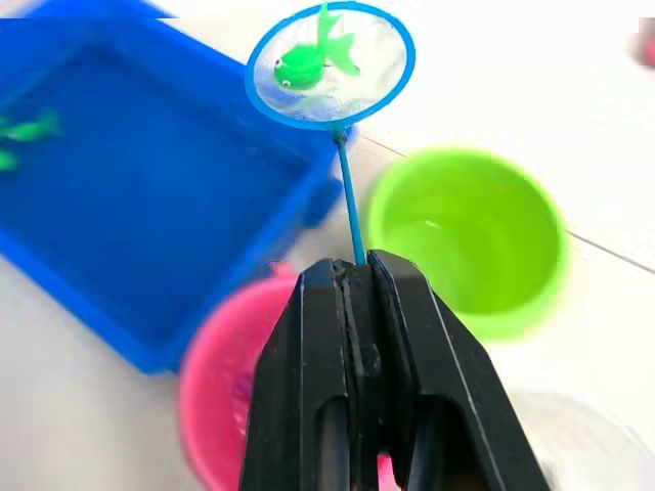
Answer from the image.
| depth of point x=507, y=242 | 26.3 centimeters |
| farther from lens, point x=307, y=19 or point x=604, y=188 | Point x=604, y=188 |
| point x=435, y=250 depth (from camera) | 28.8 centimeters |
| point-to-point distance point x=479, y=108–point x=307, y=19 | 24.6 centimeters |
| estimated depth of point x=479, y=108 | 37.7 centimeters |
